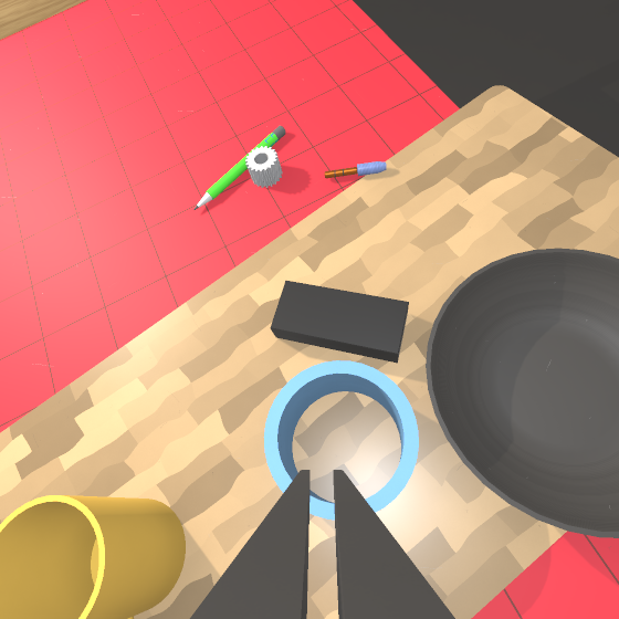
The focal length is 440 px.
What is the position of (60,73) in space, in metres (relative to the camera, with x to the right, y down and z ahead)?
(-0.305, -0.288, 0.536)

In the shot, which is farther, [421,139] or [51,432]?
[421,139]

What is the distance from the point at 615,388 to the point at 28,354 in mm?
453

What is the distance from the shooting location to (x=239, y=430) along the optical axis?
0.322 metres

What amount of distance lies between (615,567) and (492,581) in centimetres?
7.0

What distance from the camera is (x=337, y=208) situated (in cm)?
39.0

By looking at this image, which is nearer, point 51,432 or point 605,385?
point 605,385

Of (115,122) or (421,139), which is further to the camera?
(115,122)

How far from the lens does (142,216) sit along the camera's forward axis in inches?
16.62

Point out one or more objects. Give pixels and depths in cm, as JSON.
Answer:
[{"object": "pen", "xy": [239, 168], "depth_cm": 41.6}, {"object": "bowl", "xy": [535, 384], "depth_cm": 30.0}, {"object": "gear", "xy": [264, 166], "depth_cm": 39.4}, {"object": "mug", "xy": [67, 557], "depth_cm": 27.7}, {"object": "block", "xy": [341, 321], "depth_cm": 32.2}, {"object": "plug", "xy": [358, 169], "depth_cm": 39.2}]

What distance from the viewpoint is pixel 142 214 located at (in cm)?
42.3

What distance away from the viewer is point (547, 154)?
37.9 centimetres

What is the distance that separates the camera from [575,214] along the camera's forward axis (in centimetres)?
35.2

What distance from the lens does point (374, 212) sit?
38.2 cm

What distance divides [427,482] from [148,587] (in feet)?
0.589

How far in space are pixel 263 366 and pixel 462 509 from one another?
0.551ft

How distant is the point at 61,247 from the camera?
0.422 metres

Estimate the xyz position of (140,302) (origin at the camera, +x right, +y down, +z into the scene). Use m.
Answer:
(-0.147, -0.006, 0.382)
